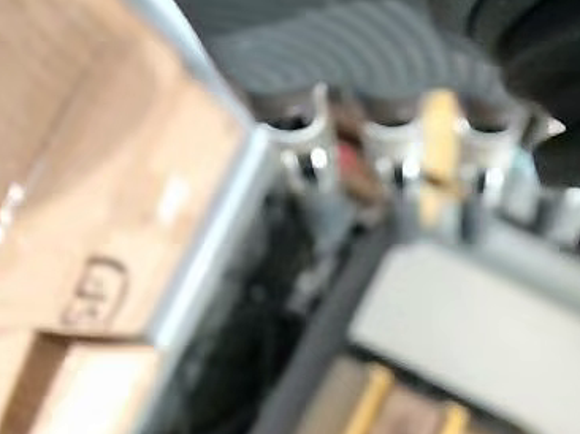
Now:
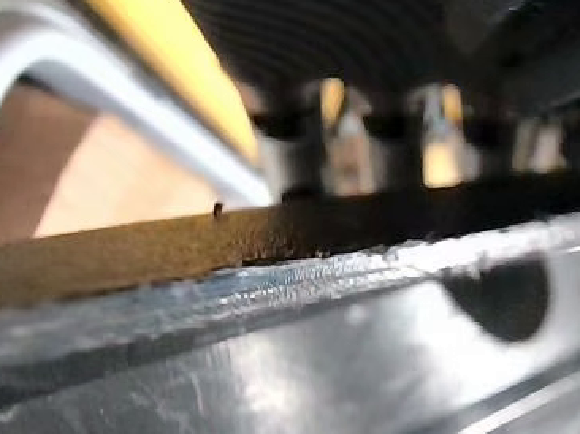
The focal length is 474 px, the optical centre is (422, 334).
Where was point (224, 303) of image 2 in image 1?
moved
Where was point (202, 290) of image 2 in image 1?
moved
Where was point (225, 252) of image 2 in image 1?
moved
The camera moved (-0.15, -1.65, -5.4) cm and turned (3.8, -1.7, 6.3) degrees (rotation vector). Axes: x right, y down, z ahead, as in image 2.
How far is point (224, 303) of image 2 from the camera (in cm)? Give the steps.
Match in image 1: it moved, so can't triangulate
Estimated depth: about 4.8 cm
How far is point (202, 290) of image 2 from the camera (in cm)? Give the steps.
Match in image 1: it moved, so can't triangulate
Estimated depth: about 4.6 cm
